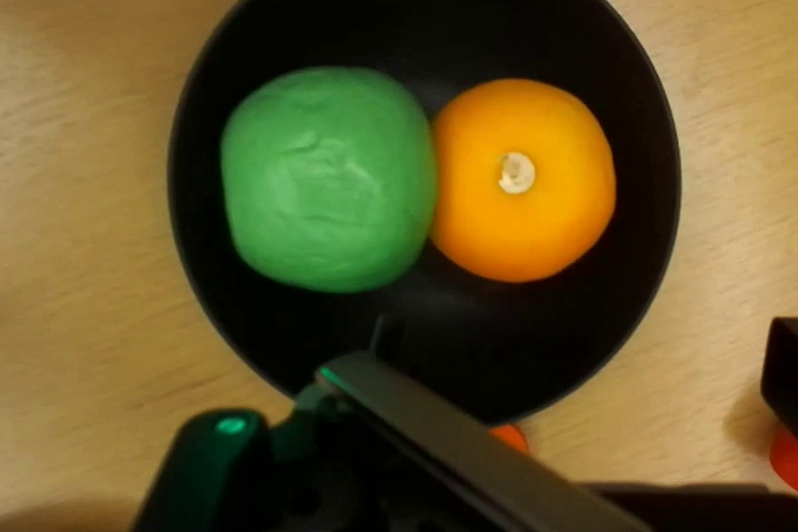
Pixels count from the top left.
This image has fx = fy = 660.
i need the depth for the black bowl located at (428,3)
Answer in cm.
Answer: It's 26.6 cm away.
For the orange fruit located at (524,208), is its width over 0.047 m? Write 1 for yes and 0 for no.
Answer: 1
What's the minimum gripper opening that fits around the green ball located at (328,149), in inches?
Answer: My estimate is 2.9 in.
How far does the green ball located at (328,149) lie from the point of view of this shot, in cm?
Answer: About 21.5 cm.
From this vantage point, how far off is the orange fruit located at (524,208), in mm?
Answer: About 242 mm from the camera.
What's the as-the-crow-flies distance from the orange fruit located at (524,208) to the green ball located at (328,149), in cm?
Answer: Roughly 7.3 cm in a straight line.
